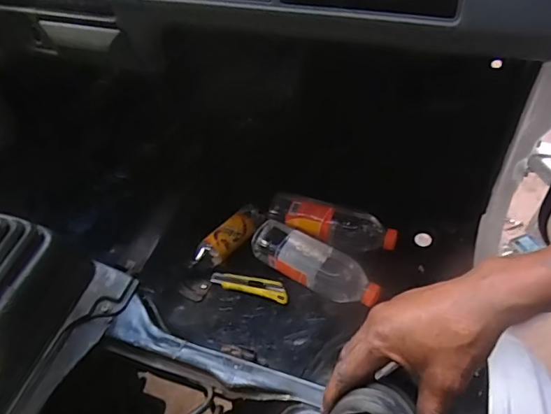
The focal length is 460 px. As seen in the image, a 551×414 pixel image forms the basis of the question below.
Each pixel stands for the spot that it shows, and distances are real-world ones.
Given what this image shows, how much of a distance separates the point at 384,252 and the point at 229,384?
41.6cm

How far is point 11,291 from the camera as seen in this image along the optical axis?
0.526 m

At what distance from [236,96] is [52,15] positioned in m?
0.361

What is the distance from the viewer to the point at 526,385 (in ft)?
1.754

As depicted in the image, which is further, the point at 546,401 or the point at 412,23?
the point at 546,401

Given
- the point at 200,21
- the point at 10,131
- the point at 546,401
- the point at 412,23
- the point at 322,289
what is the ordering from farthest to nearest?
the point at 10,131 → the point at 322,289 → the point at 546,401 → the point at 200,21 → the point at 412,23

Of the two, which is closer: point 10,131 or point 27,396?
point 27,396

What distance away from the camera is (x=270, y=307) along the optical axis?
0.821 m

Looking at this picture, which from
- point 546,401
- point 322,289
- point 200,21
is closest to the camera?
point 200,21

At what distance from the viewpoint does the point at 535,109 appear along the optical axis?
709 mm

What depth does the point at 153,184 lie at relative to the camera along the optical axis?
1017 millimetres

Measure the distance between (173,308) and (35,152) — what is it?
0.583 meters

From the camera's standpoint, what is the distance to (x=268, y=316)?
811 mm

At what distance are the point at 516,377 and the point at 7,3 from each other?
76.0cm

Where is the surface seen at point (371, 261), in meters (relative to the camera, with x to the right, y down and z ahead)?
(0.176, 0.101, 0.839)

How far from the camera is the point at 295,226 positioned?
86.9cm

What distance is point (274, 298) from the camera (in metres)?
0.822

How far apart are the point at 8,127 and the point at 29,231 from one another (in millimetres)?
666

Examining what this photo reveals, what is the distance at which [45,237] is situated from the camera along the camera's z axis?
22.26 inches

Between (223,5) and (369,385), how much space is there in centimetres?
36.3

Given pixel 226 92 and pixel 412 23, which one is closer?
pixel 412 23

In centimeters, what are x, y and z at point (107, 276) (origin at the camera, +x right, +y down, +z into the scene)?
(-23.2, 9.6, 63.2)

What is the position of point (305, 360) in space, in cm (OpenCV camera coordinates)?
(5.0, 25.2, 75.1)
